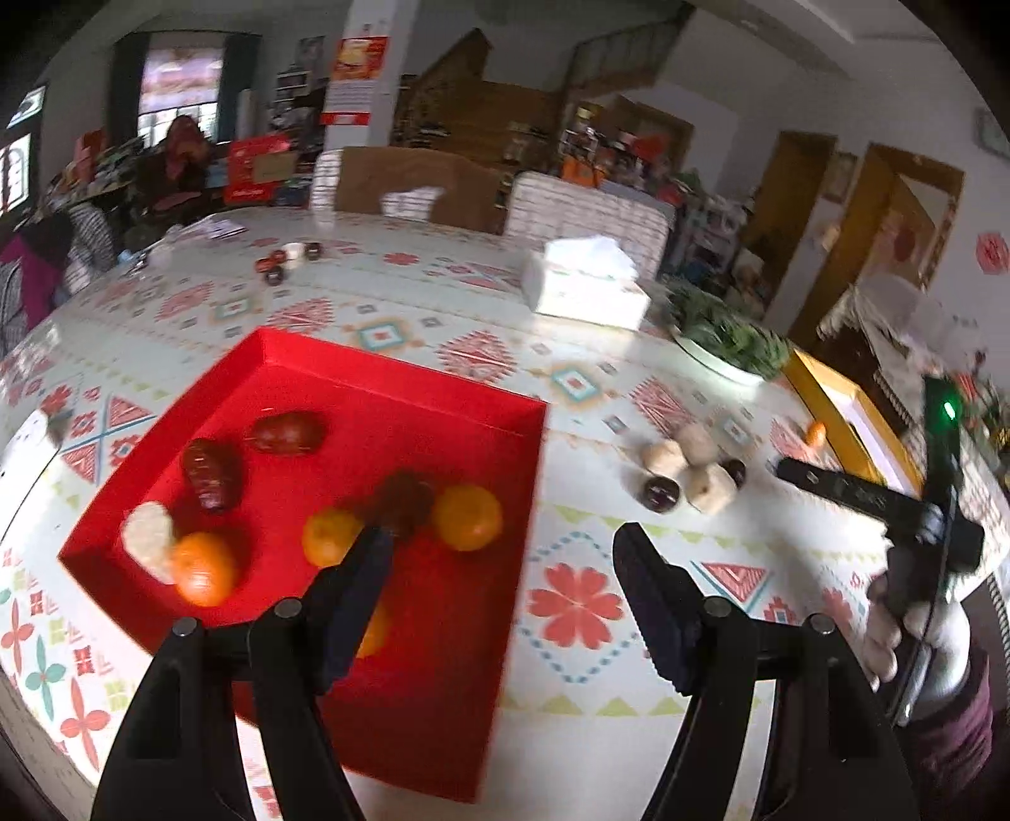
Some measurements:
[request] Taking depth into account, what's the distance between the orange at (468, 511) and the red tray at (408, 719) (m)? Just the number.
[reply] 0.106
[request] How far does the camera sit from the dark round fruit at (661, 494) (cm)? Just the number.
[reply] 24.2
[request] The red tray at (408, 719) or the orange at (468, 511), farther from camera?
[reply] orange
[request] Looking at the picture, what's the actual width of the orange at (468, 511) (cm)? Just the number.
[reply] 3.5
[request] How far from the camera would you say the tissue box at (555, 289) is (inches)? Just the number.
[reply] 16.1
